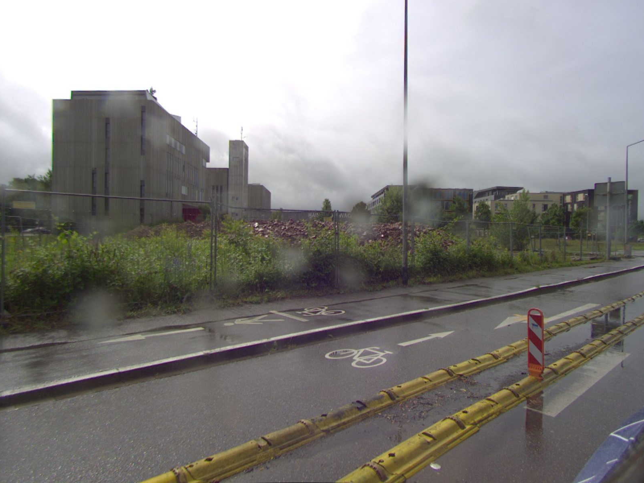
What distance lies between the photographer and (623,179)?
2604 cm

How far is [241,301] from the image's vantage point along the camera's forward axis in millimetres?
7867

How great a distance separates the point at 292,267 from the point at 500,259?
10601 millimetres

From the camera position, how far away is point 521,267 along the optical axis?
55.6 feet

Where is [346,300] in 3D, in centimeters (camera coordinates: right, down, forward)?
(53, 125, 892)

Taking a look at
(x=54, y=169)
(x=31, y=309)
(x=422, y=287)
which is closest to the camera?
(x=31, y=309)

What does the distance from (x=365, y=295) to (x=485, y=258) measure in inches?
320

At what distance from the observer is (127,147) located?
68.3 metres

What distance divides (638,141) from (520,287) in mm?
27436

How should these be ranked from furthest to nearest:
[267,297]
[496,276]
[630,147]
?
[630,147] → [496,276] → [267,297]

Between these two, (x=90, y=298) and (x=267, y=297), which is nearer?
(x=90, y=298)

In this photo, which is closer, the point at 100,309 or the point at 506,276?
the point at 100,309

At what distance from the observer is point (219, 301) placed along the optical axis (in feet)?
25.3

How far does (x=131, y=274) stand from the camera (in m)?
7.30

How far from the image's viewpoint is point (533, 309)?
888 centimetres

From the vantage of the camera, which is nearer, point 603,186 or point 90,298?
point 90,298

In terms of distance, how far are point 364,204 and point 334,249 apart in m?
58.2

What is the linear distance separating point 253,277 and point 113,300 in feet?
9.46

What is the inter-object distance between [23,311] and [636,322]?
33.1ft

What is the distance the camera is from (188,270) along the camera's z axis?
8013 mm

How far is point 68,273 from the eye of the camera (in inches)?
247

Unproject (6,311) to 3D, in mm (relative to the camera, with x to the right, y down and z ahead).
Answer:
(-4835, 1031, 5903)

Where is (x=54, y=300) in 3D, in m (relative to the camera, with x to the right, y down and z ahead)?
(-4.26, 0.91, 6.18)
